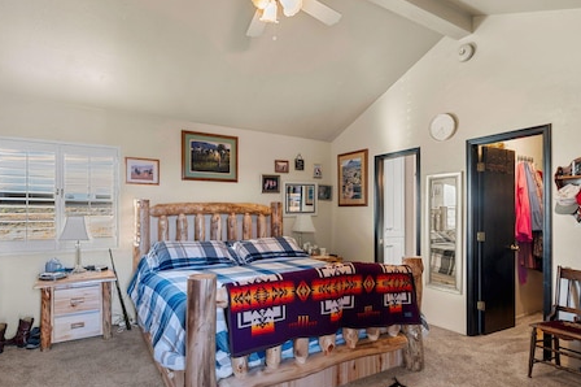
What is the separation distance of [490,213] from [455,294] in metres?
0.97

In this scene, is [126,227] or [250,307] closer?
[250,307]

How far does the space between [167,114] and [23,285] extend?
7.77ft

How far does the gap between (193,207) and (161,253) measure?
85 centimetres

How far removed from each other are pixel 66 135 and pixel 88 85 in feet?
2.02

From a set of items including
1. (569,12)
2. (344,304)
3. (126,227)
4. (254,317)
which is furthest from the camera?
(126,227)

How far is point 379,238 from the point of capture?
15.6 ft

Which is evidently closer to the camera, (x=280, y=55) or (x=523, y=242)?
(x=280, y=55)

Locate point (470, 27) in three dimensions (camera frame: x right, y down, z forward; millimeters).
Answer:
(1819, -1673, 3726)

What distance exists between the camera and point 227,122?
4.50m

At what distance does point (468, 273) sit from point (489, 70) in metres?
2.10

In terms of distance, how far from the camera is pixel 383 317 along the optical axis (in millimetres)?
2521

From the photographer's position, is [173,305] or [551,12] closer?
[173,305]

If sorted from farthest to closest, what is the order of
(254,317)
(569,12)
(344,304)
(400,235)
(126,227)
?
(400,235) > (126,227) > (569,12) > (344,304) > (254,317)

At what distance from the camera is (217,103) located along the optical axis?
4117 millimetres

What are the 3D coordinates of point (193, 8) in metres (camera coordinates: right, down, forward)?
(-0.82, -1.54, 2.94)

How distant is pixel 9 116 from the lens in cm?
332

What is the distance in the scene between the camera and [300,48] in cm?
363

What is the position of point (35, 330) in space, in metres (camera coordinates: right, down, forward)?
(-2.56, 1.37, 3.24)

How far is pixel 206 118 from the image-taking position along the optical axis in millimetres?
4322

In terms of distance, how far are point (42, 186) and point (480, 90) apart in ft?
15.2

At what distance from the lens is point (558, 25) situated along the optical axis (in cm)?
321

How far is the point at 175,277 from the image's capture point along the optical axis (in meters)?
2.95
